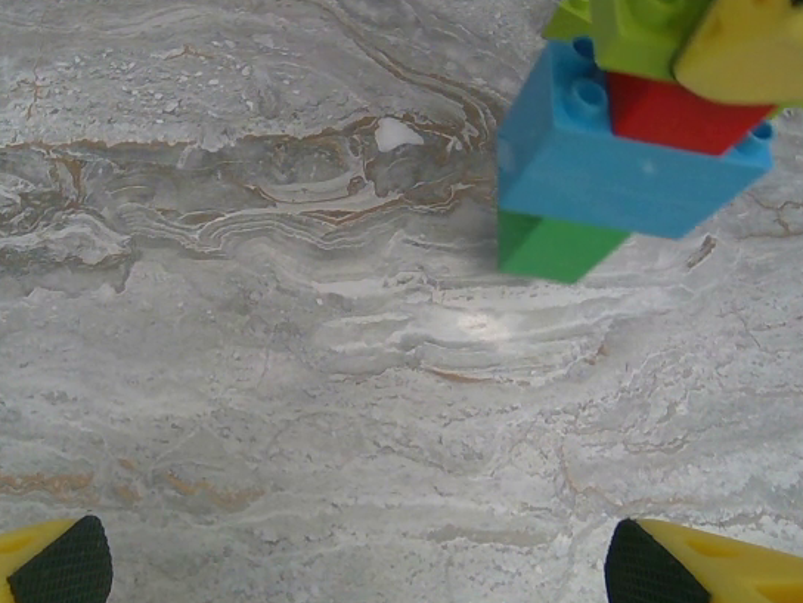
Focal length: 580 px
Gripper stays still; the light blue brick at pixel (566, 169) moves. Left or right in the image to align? left
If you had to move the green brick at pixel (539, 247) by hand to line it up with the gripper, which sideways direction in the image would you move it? left
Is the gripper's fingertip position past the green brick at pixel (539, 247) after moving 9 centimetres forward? No
